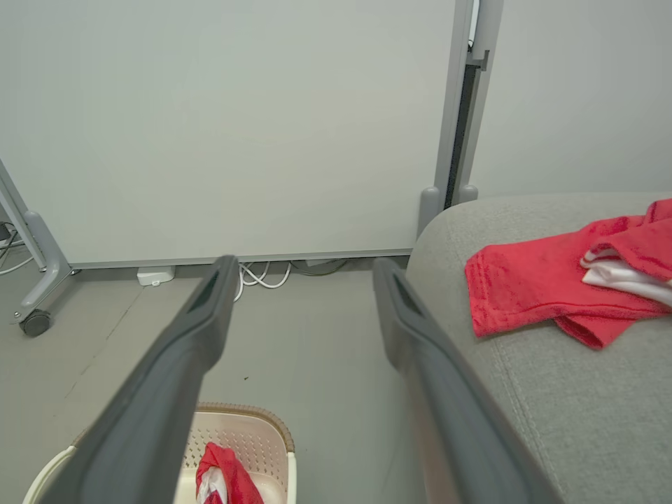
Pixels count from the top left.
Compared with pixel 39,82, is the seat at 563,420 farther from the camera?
Nope
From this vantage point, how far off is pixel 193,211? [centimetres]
77.3 centimetres
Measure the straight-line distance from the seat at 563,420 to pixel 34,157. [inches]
38.6 inches
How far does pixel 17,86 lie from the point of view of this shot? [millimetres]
597 millimetres
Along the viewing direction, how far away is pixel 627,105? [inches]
25.7 inches
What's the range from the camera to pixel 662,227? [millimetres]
279 millimetres
